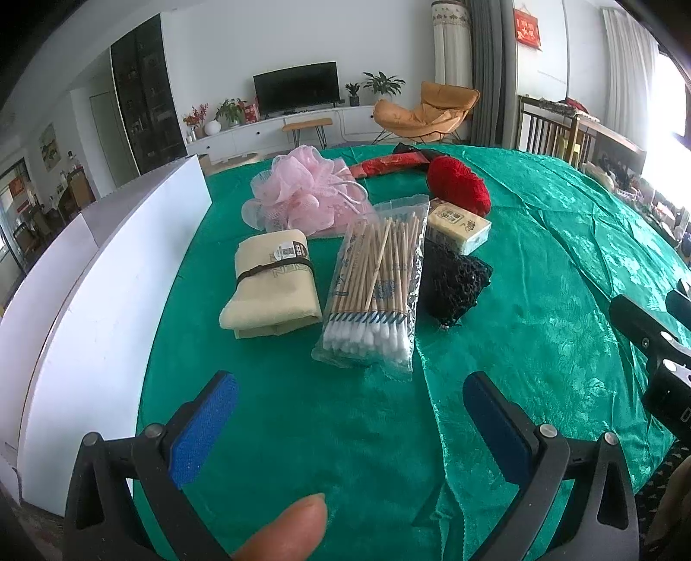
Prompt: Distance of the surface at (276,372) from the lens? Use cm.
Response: Maybe 17.2 cm.

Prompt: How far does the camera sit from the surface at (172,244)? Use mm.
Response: That's 257 mm.

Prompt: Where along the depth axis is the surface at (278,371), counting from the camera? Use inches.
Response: The camera is 6.8 in from the surface at (278,371).

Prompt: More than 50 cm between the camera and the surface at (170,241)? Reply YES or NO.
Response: NO.

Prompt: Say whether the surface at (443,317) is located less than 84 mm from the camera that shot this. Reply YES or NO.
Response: NO.

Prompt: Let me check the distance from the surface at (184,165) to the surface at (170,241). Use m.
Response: 0.130 m or so.

